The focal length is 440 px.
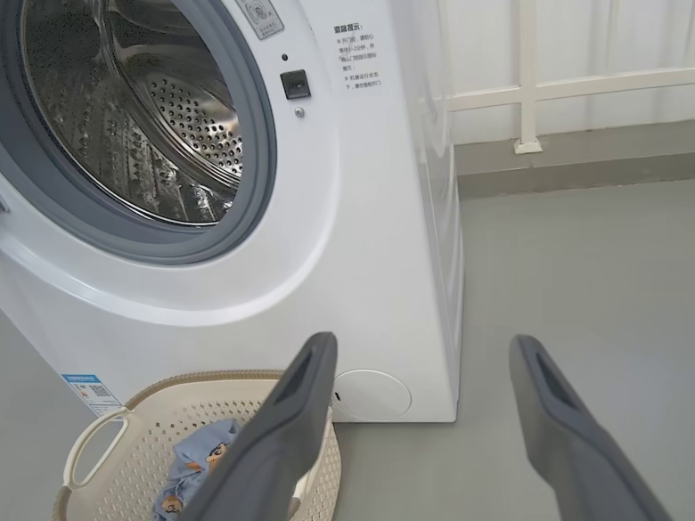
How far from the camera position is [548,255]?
83.5 centimetres

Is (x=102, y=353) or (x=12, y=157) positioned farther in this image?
(x=102, y=353)

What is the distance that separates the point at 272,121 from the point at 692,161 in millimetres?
1028

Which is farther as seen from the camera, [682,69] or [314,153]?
[682,69]

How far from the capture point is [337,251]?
437 mm

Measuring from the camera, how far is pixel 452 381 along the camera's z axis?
0.52m

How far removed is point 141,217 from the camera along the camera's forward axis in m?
0.56

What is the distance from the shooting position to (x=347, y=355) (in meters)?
0.52

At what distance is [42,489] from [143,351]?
29.3 cm

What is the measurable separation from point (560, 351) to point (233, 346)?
0.46 m

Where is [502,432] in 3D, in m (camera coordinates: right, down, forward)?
(0.199, 0.221, 0.541)

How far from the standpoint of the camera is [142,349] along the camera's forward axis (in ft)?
1.96

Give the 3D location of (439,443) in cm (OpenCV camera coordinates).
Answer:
(11.8, 23.7, 55.3)

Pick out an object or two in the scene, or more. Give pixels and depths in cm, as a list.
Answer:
- basket (108,506): 52.1 cm
- white railing (686,71): 91.6 cm

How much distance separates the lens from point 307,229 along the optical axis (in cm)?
45.2

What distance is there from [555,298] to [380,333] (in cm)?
40.4

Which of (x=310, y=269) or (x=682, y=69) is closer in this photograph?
(x=310, y=269)

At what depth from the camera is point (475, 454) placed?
0.53 m
